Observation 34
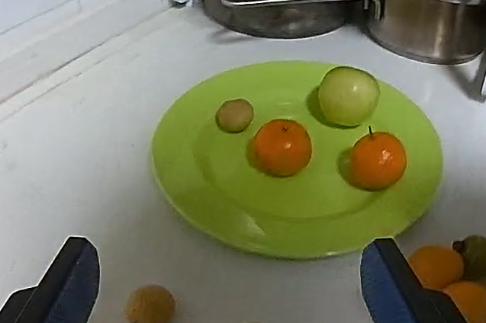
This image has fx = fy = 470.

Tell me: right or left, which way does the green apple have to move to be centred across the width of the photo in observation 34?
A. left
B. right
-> A. left
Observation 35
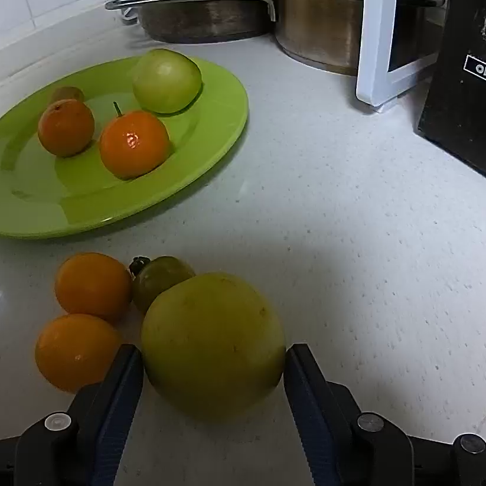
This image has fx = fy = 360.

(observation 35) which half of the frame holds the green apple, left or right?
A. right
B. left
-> B. left
